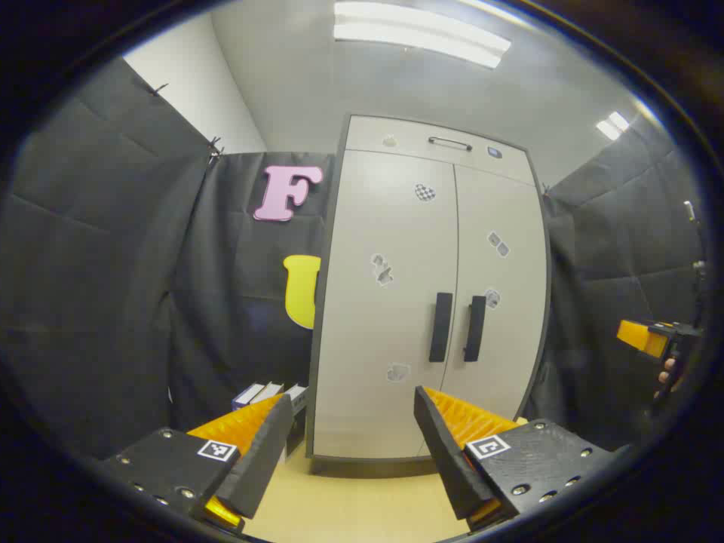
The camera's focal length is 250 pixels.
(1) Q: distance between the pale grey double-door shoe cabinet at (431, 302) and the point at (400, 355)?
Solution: approx. 14 cm
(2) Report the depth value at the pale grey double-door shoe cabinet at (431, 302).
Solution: approx. 48 cm
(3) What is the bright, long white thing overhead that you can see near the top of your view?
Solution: A ceiling light
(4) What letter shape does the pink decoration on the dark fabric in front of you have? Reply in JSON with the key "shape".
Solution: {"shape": "letter F"}
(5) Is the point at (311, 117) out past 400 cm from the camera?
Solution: no
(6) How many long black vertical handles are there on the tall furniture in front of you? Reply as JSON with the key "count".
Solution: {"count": 2}
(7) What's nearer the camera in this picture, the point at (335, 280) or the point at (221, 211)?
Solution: the point at (335, 280)
